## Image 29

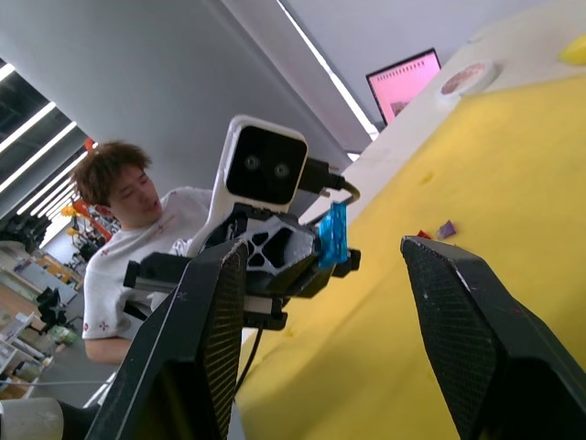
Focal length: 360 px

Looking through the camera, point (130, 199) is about 96.2 cm away.
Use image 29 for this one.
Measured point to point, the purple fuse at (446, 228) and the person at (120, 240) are 88.0 cm apart.
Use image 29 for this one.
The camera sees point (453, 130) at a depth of 51.9 cm.
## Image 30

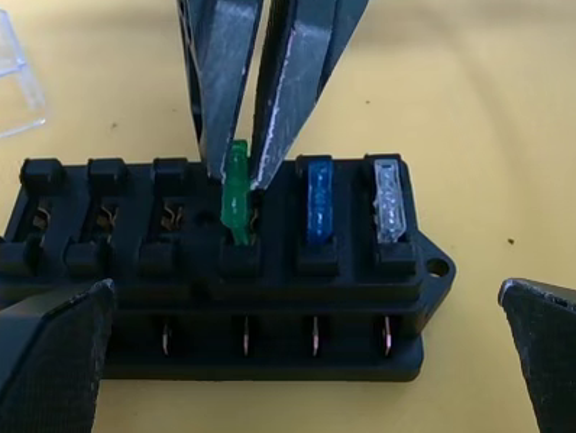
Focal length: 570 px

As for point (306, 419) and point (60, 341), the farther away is point (306, 419).
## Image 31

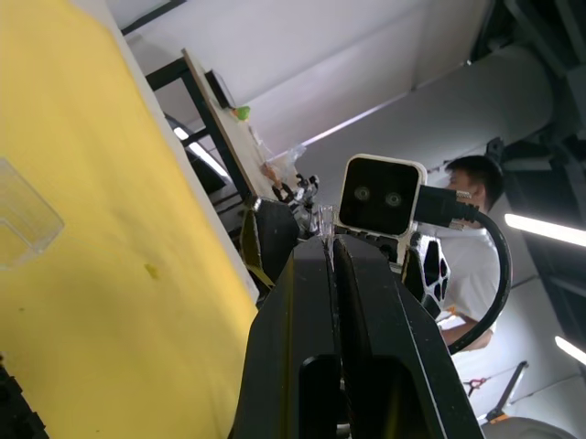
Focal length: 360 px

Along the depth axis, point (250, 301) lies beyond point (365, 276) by 54.4 cm.
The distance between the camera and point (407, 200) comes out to 20.2 cm.
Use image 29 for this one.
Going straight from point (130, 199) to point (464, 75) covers 83.5 cm.
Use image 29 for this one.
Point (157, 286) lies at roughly 16.4 cm from the camera.
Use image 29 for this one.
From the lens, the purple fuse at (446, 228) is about 36.8 cm away.
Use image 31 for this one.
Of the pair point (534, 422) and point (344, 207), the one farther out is point (534, 422).
